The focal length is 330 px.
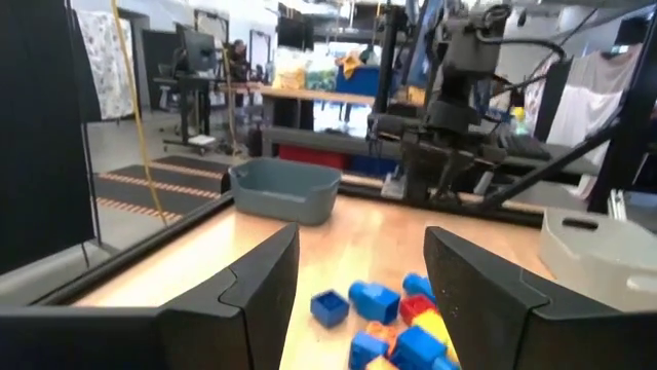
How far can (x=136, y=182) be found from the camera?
300.9 centimetres

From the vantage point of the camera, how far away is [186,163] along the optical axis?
3.596m

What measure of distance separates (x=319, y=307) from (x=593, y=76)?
5.253 metres

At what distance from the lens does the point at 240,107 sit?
4.665 meters

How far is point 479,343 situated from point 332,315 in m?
0.298

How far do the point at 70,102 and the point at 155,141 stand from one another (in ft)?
9.203

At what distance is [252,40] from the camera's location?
4696 millimetres

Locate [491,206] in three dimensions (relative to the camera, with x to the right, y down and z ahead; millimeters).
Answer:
(345, 37, 713)

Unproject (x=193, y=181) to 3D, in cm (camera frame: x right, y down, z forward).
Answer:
(-129.4, -6.9, 312.0)

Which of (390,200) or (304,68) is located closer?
(390,200)

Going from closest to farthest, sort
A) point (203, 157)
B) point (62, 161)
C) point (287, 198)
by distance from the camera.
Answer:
1. point (287, 198)
2. point (62, 161)
3. point (203, 157)

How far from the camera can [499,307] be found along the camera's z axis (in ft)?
0.214

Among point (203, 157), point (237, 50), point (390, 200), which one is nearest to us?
point (390, 200)

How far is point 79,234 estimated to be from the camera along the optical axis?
191.2cm

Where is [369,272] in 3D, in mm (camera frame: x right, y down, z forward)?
(54, 119, 471)

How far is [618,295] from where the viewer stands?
404 millimetres

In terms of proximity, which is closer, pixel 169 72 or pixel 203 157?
pixel 203 157

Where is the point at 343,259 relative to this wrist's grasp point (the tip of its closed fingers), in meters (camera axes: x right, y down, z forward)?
(0.008, 0.087, 0.389)

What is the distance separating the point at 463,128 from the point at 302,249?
291 millimetres

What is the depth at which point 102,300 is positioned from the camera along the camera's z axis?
0.362 metres

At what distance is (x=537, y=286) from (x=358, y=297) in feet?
1.069

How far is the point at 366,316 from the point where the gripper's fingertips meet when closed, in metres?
0.288

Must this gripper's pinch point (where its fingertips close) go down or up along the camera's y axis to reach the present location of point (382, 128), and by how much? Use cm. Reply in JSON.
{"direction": "up", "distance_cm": 10.7}

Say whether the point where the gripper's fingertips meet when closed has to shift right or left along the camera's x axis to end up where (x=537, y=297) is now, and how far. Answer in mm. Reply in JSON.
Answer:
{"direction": "right", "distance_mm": 28}

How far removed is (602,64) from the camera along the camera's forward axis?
4049mm

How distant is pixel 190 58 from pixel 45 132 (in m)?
2.517

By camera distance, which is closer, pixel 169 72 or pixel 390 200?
pixel 390 200
